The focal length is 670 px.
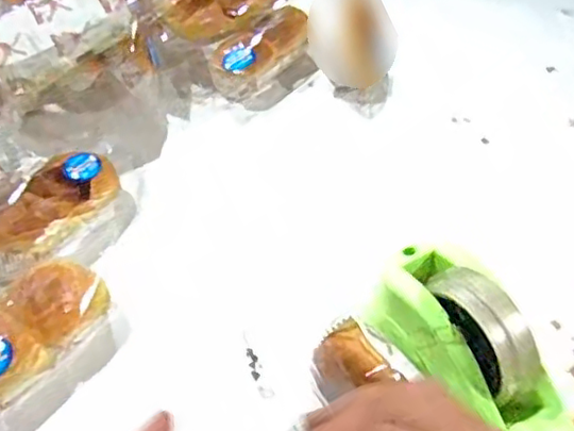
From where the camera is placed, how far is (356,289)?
56.5 centimetres

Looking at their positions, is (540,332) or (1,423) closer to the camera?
(1,423)

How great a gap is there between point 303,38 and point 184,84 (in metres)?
0.149

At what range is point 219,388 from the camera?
1.710ft

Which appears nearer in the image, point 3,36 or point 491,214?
point 3,36

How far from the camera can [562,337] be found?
56.2cm

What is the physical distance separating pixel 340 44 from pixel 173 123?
215mm

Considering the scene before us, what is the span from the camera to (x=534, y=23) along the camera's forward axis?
34.52 inches

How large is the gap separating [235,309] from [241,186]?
5.73 inches

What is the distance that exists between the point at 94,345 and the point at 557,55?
2.093 ft

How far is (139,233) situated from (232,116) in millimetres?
180

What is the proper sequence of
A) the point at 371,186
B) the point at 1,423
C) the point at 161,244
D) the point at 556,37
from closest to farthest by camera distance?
the point at 1,423 < the point at 161,244 < the point at 371,186 < the point at 556,37

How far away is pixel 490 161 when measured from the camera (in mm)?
709

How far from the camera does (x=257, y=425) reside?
0.501m

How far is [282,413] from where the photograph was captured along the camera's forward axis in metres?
0.504

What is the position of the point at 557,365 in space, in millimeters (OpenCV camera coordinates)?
(216, 120, 542)

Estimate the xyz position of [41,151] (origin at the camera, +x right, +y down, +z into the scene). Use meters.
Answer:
(-0.243, -0.063, 0.660)

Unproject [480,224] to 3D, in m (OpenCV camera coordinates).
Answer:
(0.185, 0.008, 0.645)

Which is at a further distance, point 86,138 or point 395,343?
point 86,138

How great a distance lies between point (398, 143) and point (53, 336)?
41.8 cm

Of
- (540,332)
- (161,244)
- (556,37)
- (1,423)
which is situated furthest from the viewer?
(556,37)

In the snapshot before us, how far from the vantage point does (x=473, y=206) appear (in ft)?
2.175

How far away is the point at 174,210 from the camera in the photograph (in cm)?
64.7
